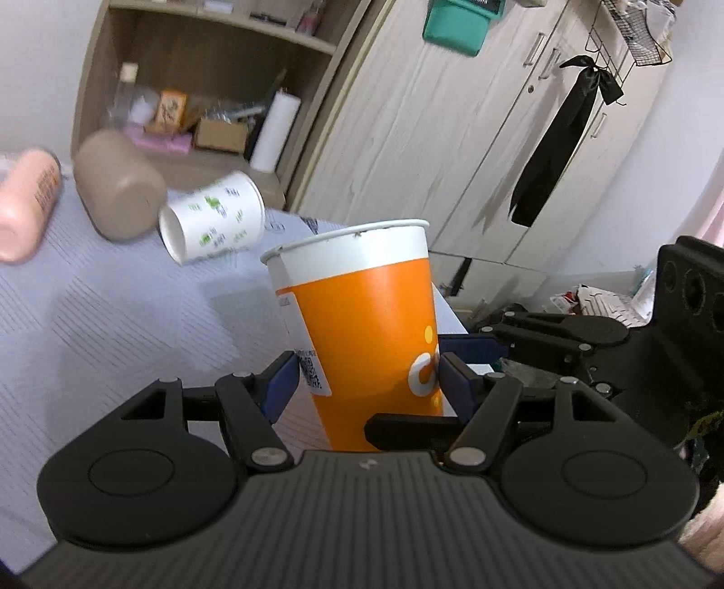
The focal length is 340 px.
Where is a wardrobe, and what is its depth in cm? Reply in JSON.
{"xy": [452, 135], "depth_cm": 67.1}
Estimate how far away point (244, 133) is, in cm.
68.0
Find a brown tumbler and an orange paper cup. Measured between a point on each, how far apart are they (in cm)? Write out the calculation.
Brown tumbler: at (118, 186), depth ≈ 20.4 cm
Orange paper cup: at (366, 335), depth ≈ 13.3 cm
Difference in the image plane ≈ 21.6 cm
Depth difference = 20.4 − 13.3 = 7.1 cm
Distance = √(difference in the image plane² + depth difference²) = √(21.6² + 7.1²) = 22.7 cm
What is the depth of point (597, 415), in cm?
7.0
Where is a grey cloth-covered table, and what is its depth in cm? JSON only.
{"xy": [113, 317], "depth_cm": 18.9}
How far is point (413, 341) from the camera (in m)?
0.136
